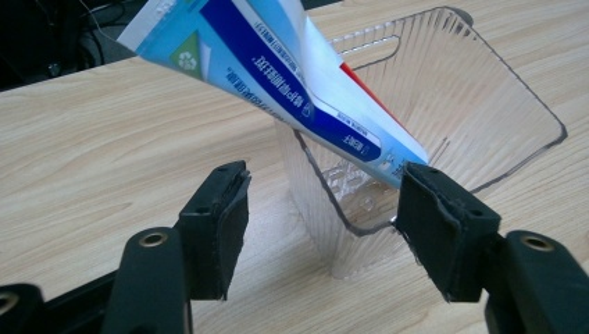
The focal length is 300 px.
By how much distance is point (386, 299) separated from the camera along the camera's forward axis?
0.638 ft

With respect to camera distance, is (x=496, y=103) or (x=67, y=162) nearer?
(x=496, y=103)

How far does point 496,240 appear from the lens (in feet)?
0.23

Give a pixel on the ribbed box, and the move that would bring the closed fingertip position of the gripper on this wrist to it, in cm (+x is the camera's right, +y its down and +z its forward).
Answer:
(443,118), offset (8.8, -3.9, 8.3)

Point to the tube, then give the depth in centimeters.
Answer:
[278, 77], 10.3 centimeters

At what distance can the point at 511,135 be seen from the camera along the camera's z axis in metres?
0.15

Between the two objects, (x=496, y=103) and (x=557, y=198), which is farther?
(x=557, y=198)

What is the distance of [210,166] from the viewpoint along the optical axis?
249 mm

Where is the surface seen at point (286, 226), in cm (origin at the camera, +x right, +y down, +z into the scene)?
(-0.6, 4.3, 22.1)

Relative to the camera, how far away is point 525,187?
0.766ft

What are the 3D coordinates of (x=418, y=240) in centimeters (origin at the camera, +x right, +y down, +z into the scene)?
(3.6, 2.1, 8.7)

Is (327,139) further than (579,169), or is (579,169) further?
(579,169)

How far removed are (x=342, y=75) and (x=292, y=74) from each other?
1.39 inches

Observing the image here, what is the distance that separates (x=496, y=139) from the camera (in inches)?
6.43

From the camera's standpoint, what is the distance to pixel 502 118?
15.6 centimetres

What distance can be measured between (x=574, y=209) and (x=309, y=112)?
0.23 meters

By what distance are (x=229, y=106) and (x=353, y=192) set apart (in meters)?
0.14

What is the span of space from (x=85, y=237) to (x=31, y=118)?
147 millimetres

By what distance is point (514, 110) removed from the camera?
14.8cm
